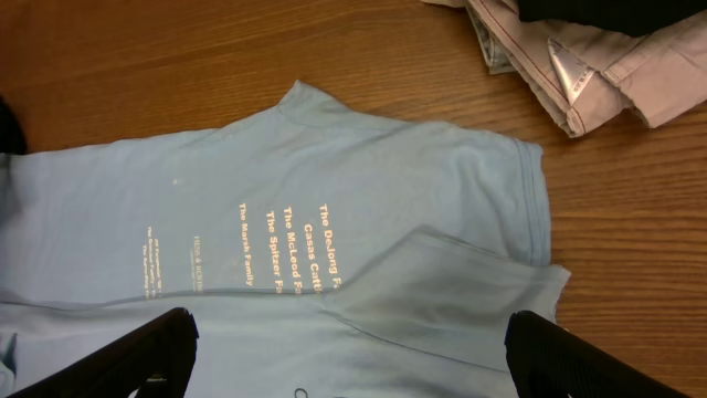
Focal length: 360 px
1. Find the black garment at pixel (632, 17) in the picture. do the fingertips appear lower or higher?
Lower
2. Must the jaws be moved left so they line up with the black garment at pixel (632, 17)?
No
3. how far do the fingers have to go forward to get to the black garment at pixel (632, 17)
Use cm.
16.7 cm
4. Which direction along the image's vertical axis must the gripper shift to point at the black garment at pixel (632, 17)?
Up
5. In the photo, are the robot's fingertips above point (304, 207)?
No
